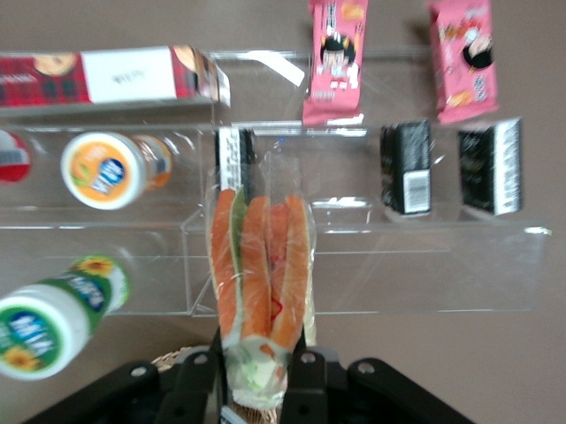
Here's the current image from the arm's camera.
Prompt: What is the distance between the camera and the spot at [128, 283]? Roughly is fine.
Response: 28cm.

Prompt: Can you tell how far the spot at [491, 182] is from the camera? Roughly is fine.
Response: 27cm.

Prompt: Can you tell me which is farther away, the spot at [198, 86] or the spot at [370, 164]?
Response: The spot at [370, 164].

Prompt: Estimate the camera's range to the spot at [226, 21]. Roughly is fine.
Response: 38cm.

Prompt: How far back from the lens is the spot at [429, 90]? Roughly is fine.
Response: 39cm.

Prompt: Can you tell how far the spot at [99, 134] is from the camera? Roughly is fine.
Response: 24cm.

Prompt: What's the straight distance from the spot at [370, 164] over to the spot at [99, 134]? Roughly is fine.
Response: 29cm.

